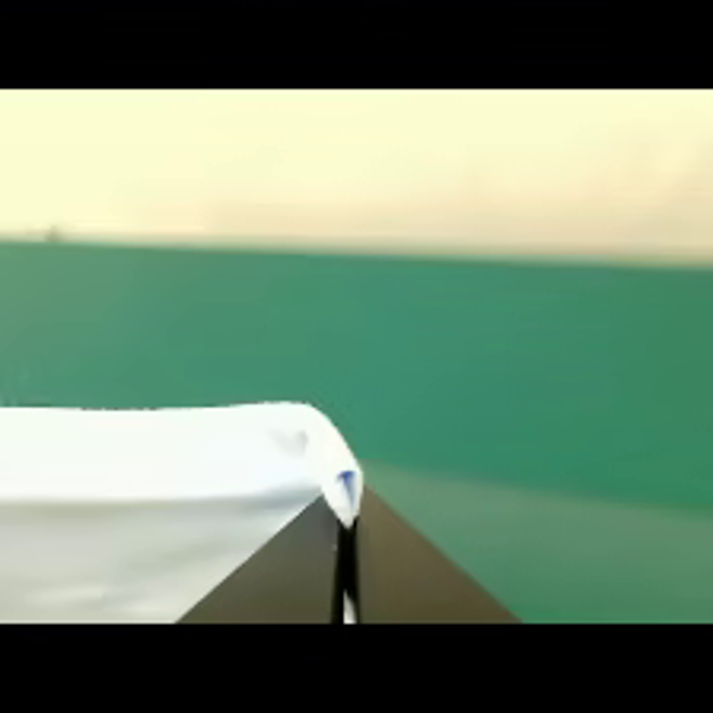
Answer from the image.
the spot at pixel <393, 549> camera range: 5.1 inches
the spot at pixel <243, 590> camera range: 4.5 inches
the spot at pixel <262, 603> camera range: 4.3 inches
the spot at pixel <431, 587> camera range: 4.5 inches
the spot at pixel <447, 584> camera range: 4.6 inches
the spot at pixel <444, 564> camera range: 4.9 inches
